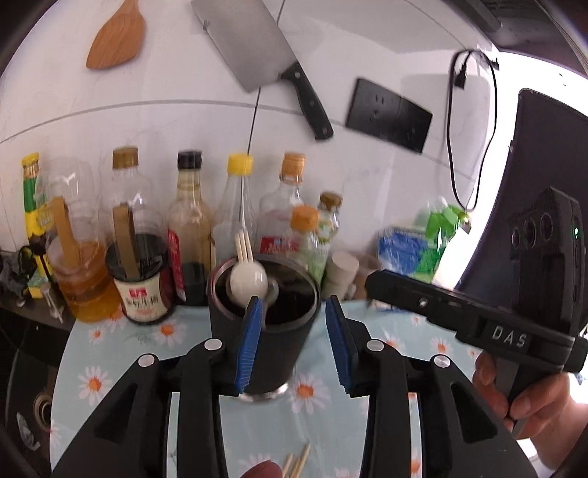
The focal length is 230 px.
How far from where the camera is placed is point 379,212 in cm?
42.2

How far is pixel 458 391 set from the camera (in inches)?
1.97

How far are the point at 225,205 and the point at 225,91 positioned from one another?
159mm

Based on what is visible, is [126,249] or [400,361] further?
[126,249]

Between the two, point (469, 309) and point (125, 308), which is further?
point (125, 308)

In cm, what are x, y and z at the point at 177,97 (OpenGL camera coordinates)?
(-15.7, 19.9, -22.6)

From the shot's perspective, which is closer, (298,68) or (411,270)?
(298,68)

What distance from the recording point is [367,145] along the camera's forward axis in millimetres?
337

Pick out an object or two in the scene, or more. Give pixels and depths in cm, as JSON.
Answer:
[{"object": "black utensil holder", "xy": [272, 342], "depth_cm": 17.2}, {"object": "white spoon", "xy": [249, 282], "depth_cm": 22.2}]

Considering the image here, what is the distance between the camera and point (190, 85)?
222mm

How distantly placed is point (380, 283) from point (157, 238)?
29.4 cm

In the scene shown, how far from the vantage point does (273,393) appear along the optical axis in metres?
0.25

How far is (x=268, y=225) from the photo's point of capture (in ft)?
1.03

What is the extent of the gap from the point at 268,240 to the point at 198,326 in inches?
7.01

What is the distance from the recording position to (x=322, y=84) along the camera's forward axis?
0.27m

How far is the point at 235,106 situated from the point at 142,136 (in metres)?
0.14

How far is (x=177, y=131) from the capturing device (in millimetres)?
253

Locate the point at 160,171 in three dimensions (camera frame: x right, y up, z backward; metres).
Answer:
(-0.196, 0.109, -0.276)
